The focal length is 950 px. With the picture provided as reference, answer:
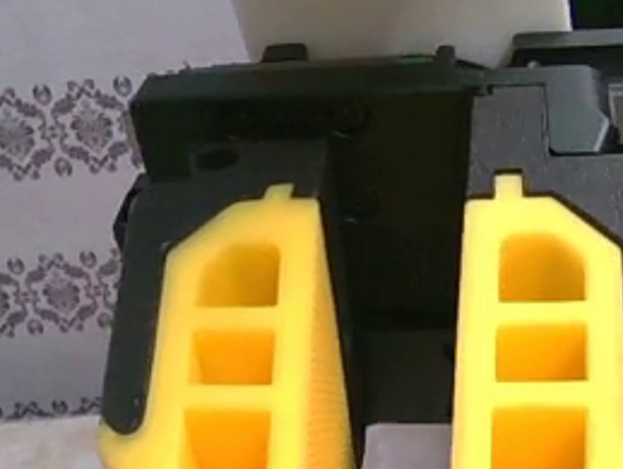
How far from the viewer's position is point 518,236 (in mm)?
118

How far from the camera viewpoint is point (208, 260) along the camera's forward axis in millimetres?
124

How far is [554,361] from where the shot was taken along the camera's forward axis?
0.111 m

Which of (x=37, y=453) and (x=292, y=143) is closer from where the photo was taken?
(x=292, y=143)

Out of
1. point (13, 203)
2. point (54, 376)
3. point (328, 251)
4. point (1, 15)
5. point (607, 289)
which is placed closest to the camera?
point (607, 289)

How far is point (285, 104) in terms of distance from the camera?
14.1cm

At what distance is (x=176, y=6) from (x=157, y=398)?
23.29 inches

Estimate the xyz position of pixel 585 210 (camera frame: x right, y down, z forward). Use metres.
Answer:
(0.035, -0.003, 0.119)

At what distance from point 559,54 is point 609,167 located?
0.032 m

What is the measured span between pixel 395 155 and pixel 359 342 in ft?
0.118

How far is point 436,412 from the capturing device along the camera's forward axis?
0.169 m

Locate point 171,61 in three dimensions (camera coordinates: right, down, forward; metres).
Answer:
(-0.097, -0.120, 0.690)

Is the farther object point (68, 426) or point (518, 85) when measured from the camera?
point (68, 426)

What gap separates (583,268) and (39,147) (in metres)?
0.657

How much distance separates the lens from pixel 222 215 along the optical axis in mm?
129

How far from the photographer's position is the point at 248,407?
4.33 inches

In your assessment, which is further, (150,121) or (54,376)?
(54,376)

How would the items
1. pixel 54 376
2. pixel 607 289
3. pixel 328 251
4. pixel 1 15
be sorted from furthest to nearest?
pixel 54 376, pixel 1 15, pixel 328 251, pixel 607 289

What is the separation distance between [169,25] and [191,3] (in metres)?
0.022

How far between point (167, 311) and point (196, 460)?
19 mm

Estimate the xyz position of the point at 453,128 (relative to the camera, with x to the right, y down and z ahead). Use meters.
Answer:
(0.021, -0.015, 0.140)

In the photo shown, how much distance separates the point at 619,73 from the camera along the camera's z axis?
14.6 centimetres

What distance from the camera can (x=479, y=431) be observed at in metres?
0.102
